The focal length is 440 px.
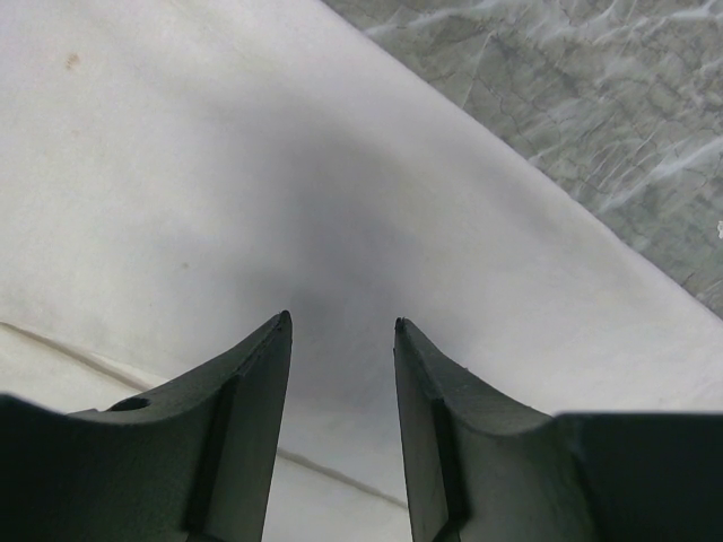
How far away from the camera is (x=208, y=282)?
15.2 centimetres

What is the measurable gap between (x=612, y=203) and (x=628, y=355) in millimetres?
80

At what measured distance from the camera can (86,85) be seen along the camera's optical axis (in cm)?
12.2

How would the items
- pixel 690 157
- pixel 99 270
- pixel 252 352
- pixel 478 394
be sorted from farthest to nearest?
1. pixel 690 157
2. pixel 99 270
3. pixel 252 352
4. pixel 478 394

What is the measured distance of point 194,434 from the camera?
6.5 cm

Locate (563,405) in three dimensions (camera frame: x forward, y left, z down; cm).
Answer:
(21.3, -9.9, 6.4)

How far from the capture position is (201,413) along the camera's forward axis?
6.9 centimetres

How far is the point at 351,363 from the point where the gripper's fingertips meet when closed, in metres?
0.034

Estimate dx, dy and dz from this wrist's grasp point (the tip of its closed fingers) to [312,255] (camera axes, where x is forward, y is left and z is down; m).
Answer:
(0.008, 0.011, -0.024)

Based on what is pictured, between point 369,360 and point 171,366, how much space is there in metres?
0.076

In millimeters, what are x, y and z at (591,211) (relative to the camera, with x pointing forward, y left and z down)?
(178, -94, -25)

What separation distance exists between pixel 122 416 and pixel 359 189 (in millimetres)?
107

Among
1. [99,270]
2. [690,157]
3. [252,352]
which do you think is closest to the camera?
[252,352]

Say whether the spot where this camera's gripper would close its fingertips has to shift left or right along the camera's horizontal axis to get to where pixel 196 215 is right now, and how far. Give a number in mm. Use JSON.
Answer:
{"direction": "left", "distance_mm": 47}

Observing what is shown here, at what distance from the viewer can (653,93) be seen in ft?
0.544

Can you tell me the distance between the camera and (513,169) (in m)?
0.162

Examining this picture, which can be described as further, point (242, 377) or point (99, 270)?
point (99, 270)

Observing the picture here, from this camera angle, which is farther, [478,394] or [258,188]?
[258,188]

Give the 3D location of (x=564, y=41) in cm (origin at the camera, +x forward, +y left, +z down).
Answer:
(15.0, -7.0, -8.0)

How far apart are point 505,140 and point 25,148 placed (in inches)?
5.99

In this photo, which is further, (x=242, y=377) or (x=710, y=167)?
(x=710, y=167)

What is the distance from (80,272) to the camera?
14.1 centimetres

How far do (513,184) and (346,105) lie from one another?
0.069 meters

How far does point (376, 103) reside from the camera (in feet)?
0.468

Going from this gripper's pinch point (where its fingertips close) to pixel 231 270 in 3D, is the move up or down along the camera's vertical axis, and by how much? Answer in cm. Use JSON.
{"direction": "up", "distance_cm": 1.9}

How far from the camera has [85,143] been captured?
0.418 ft

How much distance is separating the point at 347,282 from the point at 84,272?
0.087 metres
